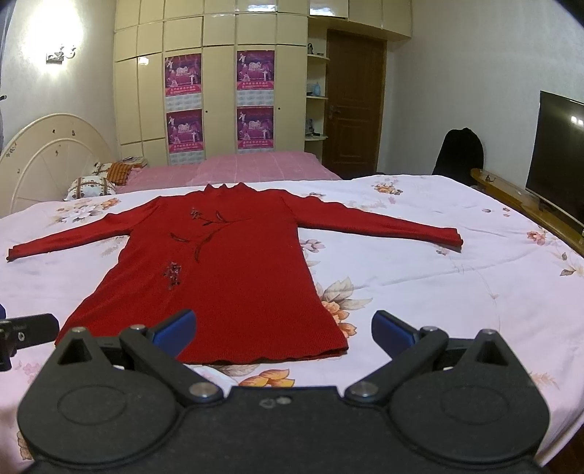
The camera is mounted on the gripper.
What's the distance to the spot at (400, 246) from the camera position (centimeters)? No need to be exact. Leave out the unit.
46
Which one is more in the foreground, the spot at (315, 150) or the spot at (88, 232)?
spot at (88, 232)
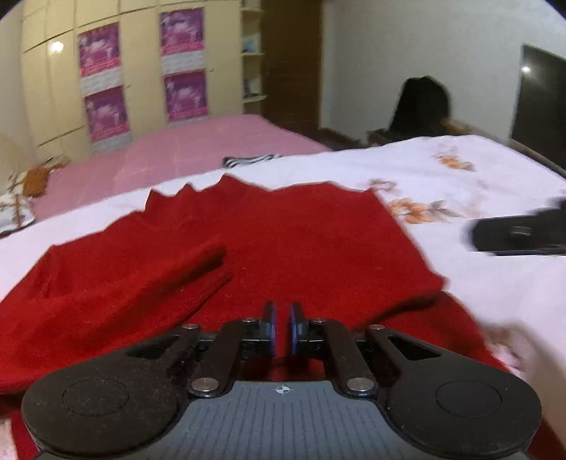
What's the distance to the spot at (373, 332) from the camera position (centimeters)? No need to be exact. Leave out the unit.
9
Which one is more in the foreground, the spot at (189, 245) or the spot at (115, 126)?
spot at (189, 245)
